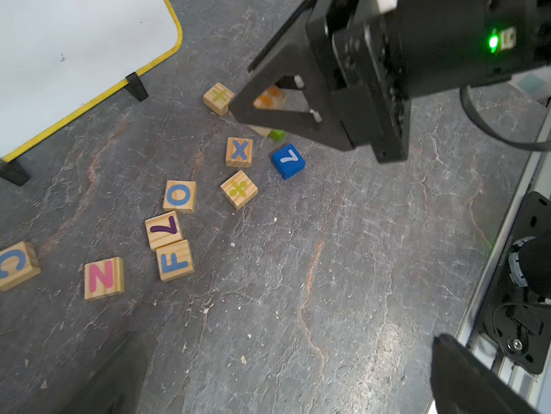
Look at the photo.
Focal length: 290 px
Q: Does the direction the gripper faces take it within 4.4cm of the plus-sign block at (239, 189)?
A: nope
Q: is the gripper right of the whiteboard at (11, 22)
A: yep
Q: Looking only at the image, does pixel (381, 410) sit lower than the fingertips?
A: Yep.
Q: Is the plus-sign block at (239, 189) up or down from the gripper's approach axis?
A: It's down in the gripper's frame.
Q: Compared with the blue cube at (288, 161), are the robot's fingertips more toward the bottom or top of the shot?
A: The robot's fingertips are closer to the bottom edge than the blue cube at (288, 161).
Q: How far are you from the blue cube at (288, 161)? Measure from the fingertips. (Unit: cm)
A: 26.2cm from the fingertips.
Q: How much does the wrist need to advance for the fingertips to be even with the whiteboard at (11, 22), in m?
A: Roughly 0.243m.
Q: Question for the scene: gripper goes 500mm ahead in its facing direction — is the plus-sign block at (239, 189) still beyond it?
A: nope
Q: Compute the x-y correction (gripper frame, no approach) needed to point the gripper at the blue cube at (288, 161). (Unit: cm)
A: The gripper should go 0.5cm right and 4.7cm down.
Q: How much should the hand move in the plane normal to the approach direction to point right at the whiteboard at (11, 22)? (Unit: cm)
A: Move the gripper 25.3cm left and 9.0cm up.
